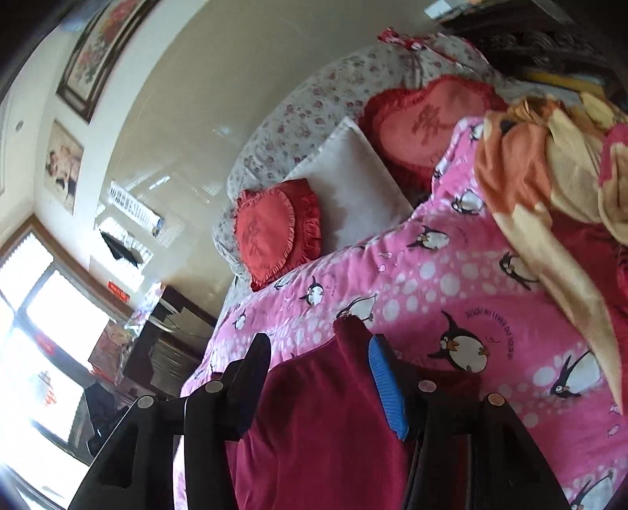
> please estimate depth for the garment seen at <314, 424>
The picture puts the garment seen at <314, 424> at a depth of 215 mm.
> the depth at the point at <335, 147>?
In this image, the depth of the point at <335, 147> is roughly 626 mm.
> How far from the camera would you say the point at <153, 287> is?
In camera coordinates, the point at <153, 287> has a depth of 1711 mm.
